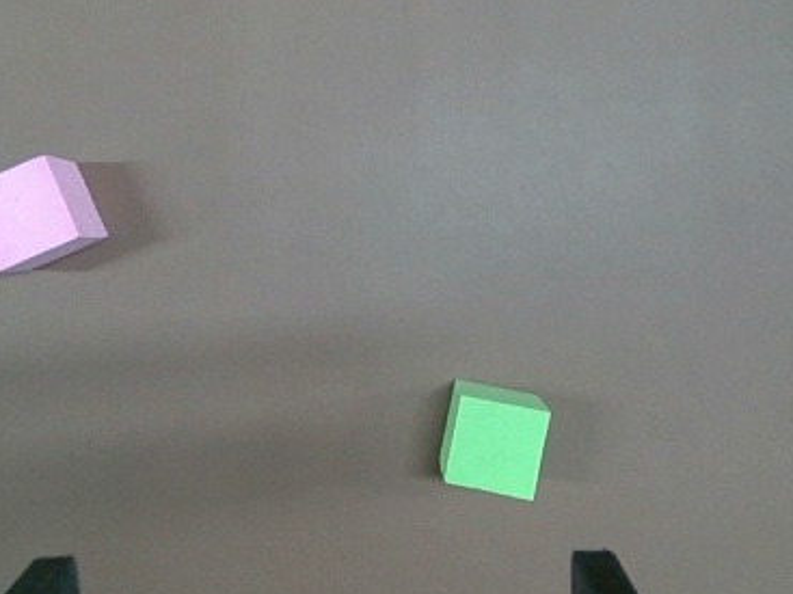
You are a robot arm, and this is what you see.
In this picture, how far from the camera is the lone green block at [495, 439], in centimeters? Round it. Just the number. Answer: 54
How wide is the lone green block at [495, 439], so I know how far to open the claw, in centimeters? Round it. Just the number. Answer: 7
